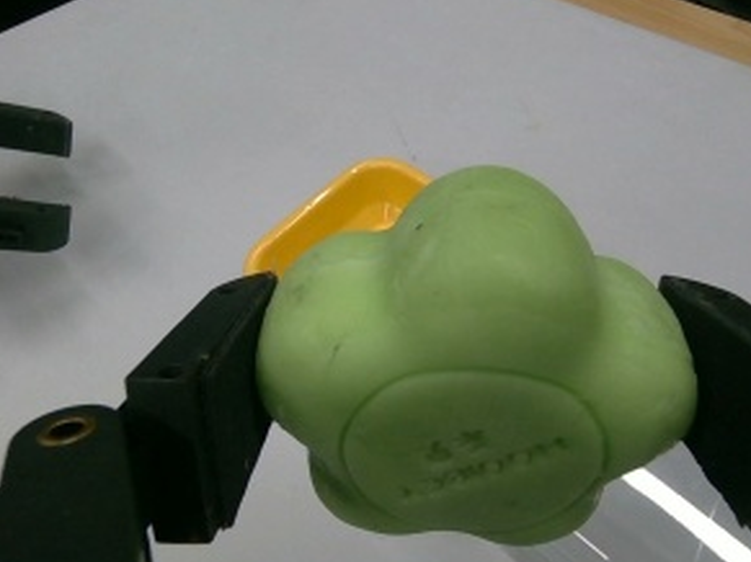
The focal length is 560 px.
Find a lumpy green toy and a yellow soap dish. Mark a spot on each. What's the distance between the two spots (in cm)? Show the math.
Lumpy green toy: pixel (476, 377), depth ≈ 6.7 cm
Yellow soap dish: pixel (362, 199), depth ≈ 26.4 cm
Difference across the image ≈ 6.2 cm
Depth difference = 26.4 - 6.7 = 19.7 cm
Total distance = √(difference across the image² + depth difference²) = √(6.2² + 19.7²) = 20.7 cm
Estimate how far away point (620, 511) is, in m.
0.20
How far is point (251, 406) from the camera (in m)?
0.08
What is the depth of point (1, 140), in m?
0.28
